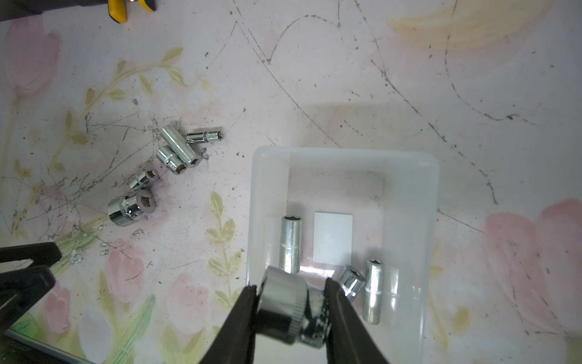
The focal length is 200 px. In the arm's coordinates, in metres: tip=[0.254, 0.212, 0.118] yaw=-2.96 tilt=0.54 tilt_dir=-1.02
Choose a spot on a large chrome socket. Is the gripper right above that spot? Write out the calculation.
Large chrome socket: at (291, 307)
Where the gripper would land: (289, 294)
Gap right in the picture ≈ 0.004 m
Gap up in the picture ≈ 0.003 m
Picture right, in the arm's axes = (cos(yaw), sin(yaw)) = (cos(-2.96), sin(-2.96)) = (-0.984, -0.181)
Picture up, in the arm's axes = (-sin(yaw), cos(yaw)) = (0.181, -0.984)
Move = gap right × picture right + gap up × picture up = 0.004 × (-0.984, -0.181) + 0.003 × (0.181, -0.984) = (-0.003, -0.004) m
New position = tip + move = (0.254, 0.212) + (-0.003, -0.004) = (0.251, 0.208) m
Distance to move = √((-0.003)² + (-0.004)²) = 0.005 m
Lined up (within 0.02 m)? 0.005 < 0.02, so yes
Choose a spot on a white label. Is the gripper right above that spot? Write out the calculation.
White label: at (332, 237)
Where the gripper would land: (289, 294)
Gap right in the picture ≈ 0.021 m
Gap up in the picture ≈ 0.001 m
Picture right, in the arm's axes = (cos(yaw), sin(yaw)) = (cos(-2.96), sin(-2.96)) = (-0.984, -0.181)
Picture up, in the arm's axes = (-sin(yaw), cos(yaw)) = (0.181, -0.984)
Move = gap right × picture right + gap up × picture up = 0.021 × (-0.984, -0.181) + 0.001 × (0.181, -0.984) = (-0.020, -0.005) m
New position = tip + move = (0.254, 0.212) + (-0.020, -0.005) = (0.234, 0.207) m
Distance to move = √((-0.020)² + (-0.005)²) = 0.021 m
Lined up (within 0.02 m)? 0.021 ≥ 0.02, so no
